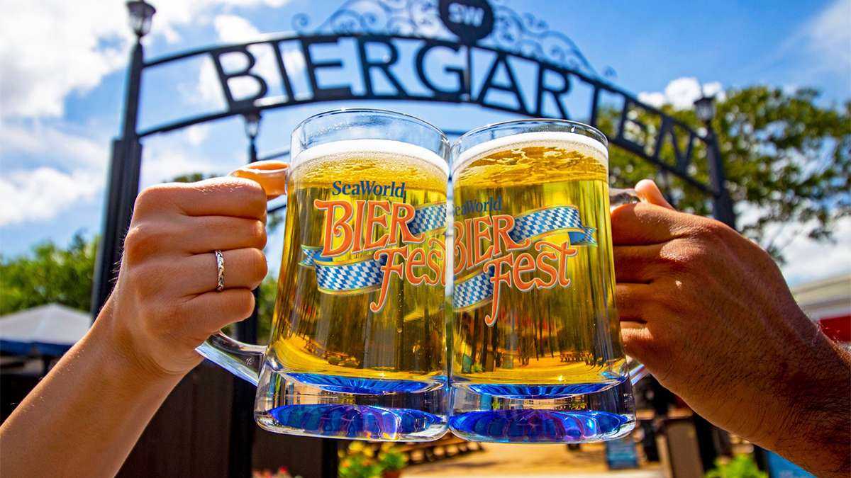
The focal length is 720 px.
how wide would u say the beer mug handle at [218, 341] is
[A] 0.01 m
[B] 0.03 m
B
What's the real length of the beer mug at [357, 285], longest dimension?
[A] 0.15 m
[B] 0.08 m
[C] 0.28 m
A
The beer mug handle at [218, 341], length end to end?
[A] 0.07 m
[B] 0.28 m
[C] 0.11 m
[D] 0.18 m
C
